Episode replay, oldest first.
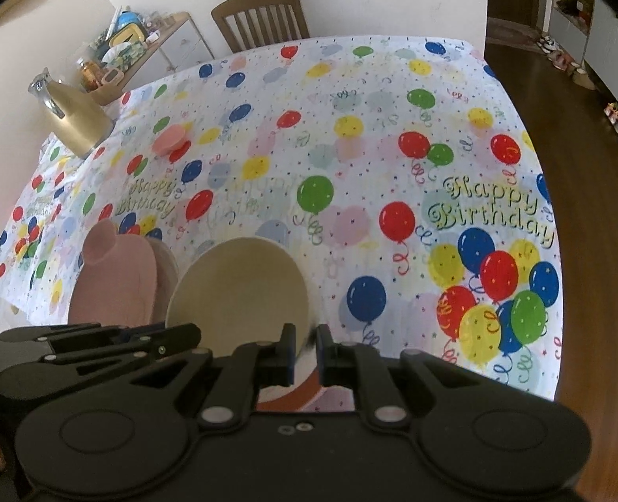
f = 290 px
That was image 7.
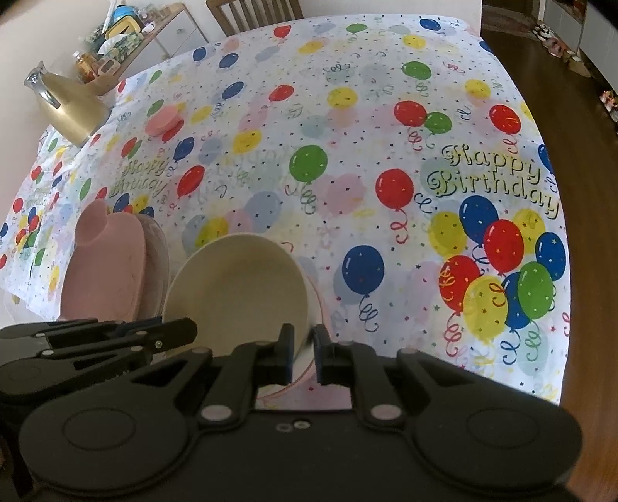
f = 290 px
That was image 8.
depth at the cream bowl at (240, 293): 192 mm
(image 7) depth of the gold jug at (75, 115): 500 mm
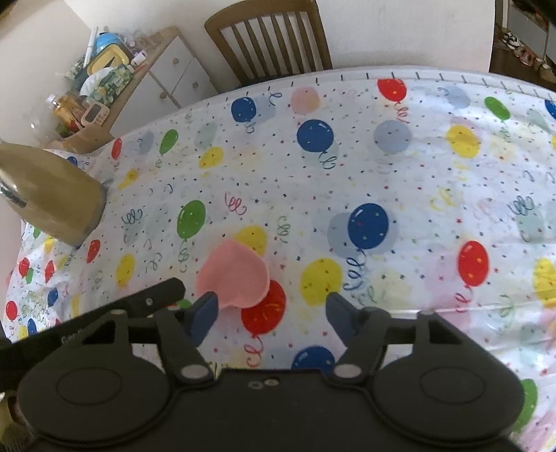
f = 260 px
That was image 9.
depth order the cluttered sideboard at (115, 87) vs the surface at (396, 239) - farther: The cluttered sideboard at (115, 87)
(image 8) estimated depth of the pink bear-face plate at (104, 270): 325 mm
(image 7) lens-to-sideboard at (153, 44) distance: 859 mm
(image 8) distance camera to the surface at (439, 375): 73 mm
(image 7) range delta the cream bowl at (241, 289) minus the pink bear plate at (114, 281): -148 mm
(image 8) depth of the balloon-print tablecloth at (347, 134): 313 mm
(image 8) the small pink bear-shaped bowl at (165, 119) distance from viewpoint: 421 mm
